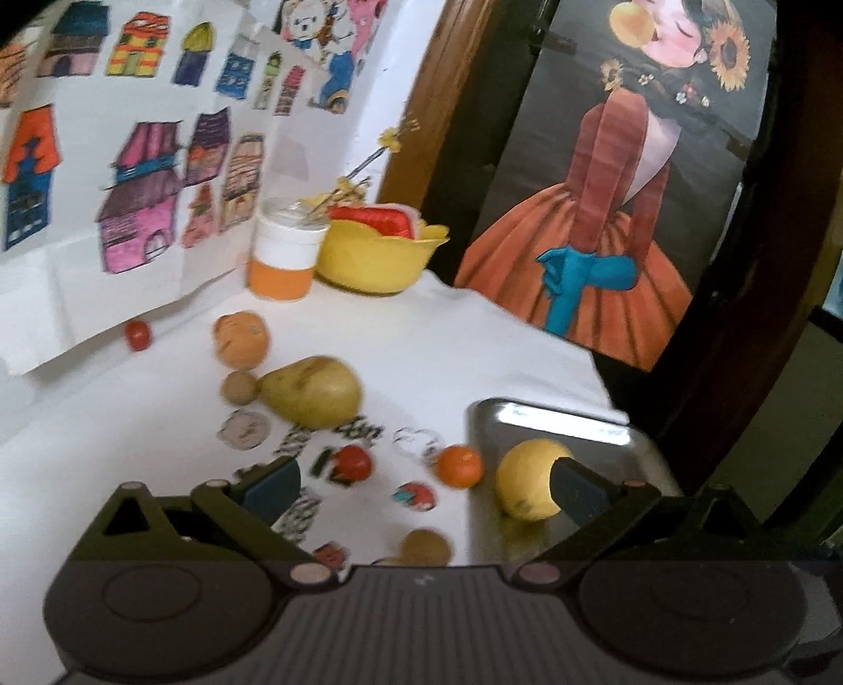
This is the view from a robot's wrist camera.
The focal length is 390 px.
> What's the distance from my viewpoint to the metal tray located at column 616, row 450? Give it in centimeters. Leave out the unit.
36.2
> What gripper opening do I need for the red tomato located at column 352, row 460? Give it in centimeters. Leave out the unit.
2.3
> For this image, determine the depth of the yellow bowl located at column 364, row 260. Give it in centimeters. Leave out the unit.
46.4
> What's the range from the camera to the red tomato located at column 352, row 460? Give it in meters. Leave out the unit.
0.239
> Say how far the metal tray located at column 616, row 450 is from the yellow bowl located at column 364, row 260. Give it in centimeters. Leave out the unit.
36.0
